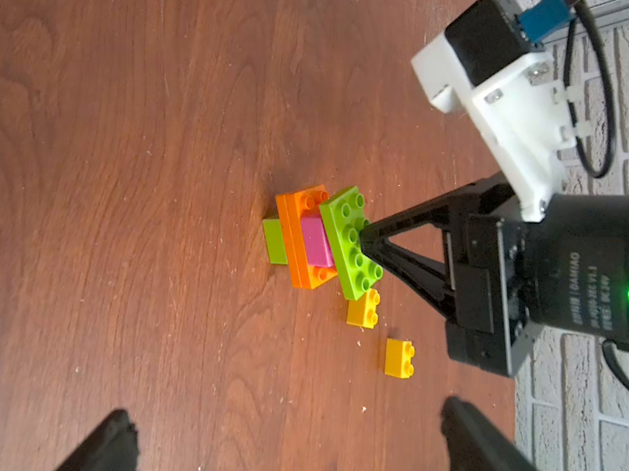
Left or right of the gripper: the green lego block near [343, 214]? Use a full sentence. Relative to my fingers, the green lego block near [343, 214] is on my right.
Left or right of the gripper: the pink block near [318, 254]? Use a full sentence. Relative to my fingers, the pink block near [318, 254] is on my right.
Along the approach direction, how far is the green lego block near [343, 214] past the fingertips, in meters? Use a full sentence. The gripper's remaining advance to be level with the green lego block near [343, 214] is 0.170 meters.
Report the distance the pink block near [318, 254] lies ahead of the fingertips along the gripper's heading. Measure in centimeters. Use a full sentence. The forward offset of the pink block near [318, 254] from the gripper's fingertips along the gripper's axis is 16.8 centimeters.
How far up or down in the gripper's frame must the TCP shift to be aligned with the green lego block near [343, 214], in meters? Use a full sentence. The up/down move of the end effector in its own frame that lines it up with the green lego block near [343, 214] is 0.049 meters down.
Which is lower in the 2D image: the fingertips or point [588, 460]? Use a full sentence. Point [588, 460] is lower in the 2D image.
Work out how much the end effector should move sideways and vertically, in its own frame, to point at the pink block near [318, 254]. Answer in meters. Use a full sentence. To line the gripper up with the pink block near [318, 254] in its own frame, it should move 0.015 meters right and 0.078 meters down.
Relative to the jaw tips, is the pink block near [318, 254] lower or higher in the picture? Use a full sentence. In the picture, the pink block near [318, 254] appears higher than the jaw tips.
